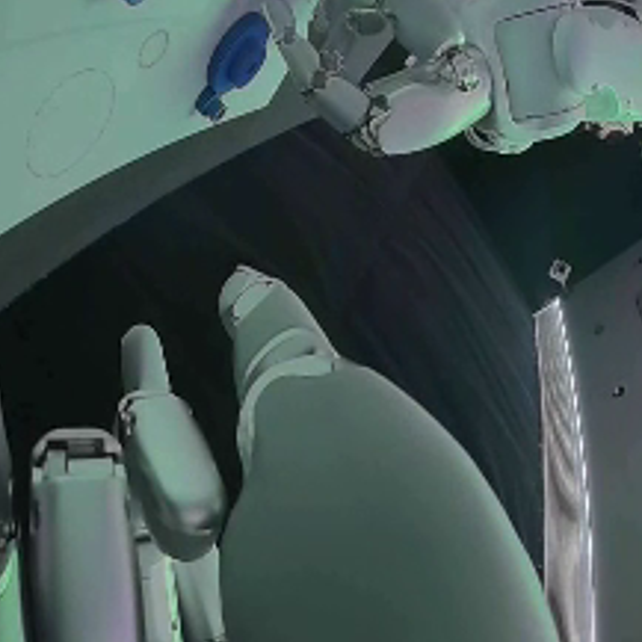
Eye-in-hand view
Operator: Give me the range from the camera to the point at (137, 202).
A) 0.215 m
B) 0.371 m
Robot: B
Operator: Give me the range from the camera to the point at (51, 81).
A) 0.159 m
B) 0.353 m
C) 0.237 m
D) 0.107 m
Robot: A
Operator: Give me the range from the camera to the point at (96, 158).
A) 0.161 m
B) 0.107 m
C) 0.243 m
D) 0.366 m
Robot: C
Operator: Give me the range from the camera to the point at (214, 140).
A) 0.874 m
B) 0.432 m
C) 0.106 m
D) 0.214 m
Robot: B
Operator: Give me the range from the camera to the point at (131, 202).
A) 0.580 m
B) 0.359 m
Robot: B
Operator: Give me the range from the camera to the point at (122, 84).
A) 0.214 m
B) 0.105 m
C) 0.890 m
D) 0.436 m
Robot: A
